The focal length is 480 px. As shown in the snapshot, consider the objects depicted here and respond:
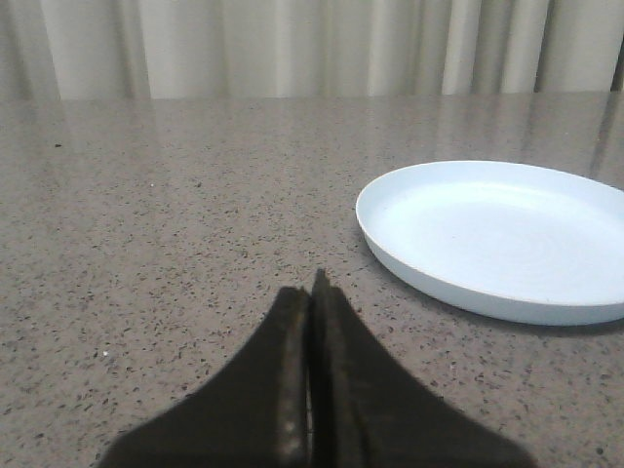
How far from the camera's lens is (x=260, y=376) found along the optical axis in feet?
0.25

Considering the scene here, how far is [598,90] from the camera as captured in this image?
706mm

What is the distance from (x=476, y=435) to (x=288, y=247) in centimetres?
24.1

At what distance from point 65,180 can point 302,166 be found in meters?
0.20

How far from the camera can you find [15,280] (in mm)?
271

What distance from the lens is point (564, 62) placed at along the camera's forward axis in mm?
703

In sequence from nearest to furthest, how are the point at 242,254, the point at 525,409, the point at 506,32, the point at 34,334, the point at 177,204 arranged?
the point at 525,409
the point at 34,334
the point at 242,254
the point at 177,204
the point at 506,32

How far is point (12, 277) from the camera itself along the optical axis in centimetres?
27.3

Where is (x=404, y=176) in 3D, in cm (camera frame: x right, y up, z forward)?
(6.9, 2.7, 36.2)

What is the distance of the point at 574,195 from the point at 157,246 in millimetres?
288

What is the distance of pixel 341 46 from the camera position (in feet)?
2.22

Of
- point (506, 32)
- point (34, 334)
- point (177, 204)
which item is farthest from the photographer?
point (506, 32)

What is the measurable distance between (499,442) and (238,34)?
673 millimetres

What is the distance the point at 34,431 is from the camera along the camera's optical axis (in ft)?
0.59

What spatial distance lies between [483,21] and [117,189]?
544 millimetres

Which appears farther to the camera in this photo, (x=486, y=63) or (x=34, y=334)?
(x=486, y=63)

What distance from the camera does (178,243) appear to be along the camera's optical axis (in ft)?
1.01

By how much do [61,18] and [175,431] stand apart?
0.70m

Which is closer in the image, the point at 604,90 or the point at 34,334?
the point at 34,334

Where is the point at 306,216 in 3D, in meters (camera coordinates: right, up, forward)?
(-0.004, -0.003, 0.340)

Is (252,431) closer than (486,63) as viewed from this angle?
Yes

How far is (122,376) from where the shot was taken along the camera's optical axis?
0.669ft

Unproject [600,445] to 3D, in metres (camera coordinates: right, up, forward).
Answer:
(0.103, -0.084, 0.172)
